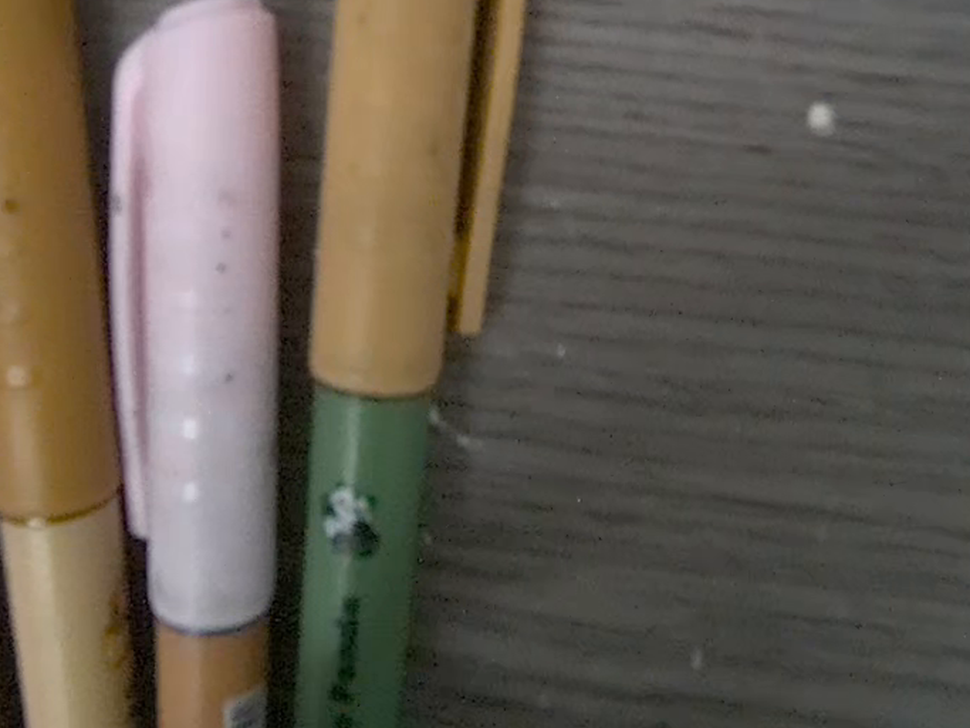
How far away from the viewer does the pale pink cap near column 202, row 306 sit? Answer: 9.0cm
How far away from the viewer does the mustard cap near column 10, row 188 sit? Answer: 9.1cm
How far away from the viewer does the beige barrel near column 77, row 720 sit? Answer: 10.0cm
How far away from the viewer does the tan cap near column 408, row 56 sit? Answer: 8.7cm
How far away from the viewer does the green barrel near column 357, row 498 sit? Answer: 9.3cm
How far away from the viewer does the tan-brown barrel near column 202, row 720 sit? Answer: 9.8cm
Set the gripper width for the pale pink cap near column 202, row 306: how wide is it? Answer: 1.7cm
